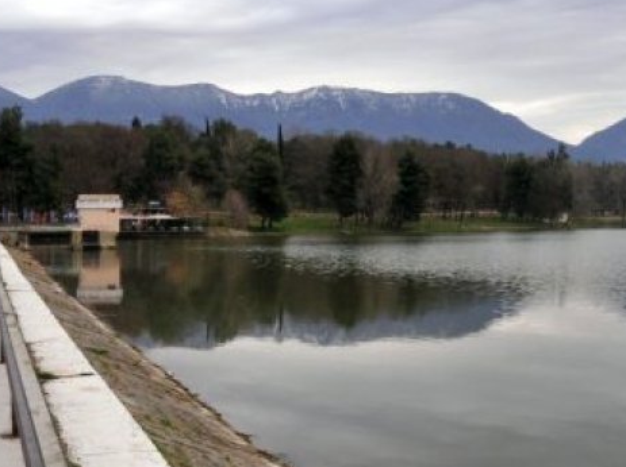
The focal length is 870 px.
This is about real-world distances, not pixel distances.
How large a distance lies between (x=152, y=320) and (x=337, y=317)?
24.2ft

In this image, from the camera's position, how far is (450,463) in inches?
597

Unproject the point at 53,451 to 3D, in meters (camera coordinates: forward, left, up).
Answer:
(6.21, 1.77, -1.50)

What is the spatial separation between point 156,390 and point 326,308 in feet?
65.5

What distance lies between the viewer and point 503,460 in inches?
600

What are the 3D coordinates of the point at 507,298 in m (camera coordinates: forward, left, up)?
(38.95, -8.82, -2.98)

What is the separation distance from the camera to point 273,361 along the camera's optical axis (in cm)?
2574

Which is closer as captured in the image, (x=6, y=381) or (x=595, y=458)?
(x=6, y=381)

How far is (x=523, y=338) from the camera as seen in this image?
2834 cm

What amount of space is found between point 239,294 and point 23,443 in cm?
3799

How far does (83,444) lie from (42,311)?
1023 centimetres

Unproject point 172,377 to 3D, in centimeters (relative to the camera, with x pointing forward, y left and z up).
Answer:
(2260, 354, -365)

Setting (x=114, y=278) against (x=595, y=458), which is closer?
(x=595, y=458)

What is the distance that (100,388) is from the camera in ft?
34.4

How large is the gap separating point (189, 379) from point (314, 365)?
3.65m

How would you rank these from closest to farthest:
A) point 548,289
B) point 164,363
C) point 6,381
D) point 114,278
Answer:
point 6,381 → point 164,363 → point 548,289 → point 114,278

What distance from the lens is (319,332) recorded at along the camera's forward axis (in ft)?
101

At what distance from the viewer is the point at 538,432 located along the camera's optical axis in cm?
1695

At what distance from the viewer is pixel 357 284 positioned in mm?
46669

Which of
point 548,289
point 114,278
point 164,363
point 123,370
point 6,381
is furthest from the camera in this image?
point 114,278

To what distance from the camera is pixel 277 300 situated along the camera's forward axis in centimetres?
4048

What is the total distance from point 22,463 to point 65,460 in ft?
4.09

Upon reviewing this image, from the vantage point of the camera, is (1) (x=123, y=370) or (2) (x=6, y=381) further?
(1) (x=123, y=370)
